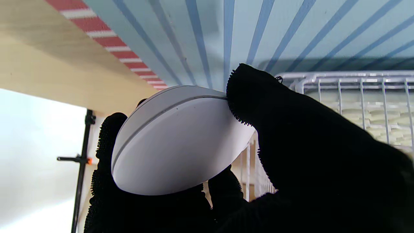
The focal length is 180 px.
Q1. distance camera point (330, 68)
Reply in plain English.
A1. From where the picture was taken, point (330, 68) is about 151 millimetres away.

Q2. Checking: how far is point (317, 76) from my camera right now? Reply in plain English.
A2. From the lens, point (317, 76) is about 136 millimetres away.

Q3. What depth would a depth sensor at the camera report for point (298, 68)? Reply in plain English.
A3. Looking through the camera, point (298, 68) is about 154 millimetres away.

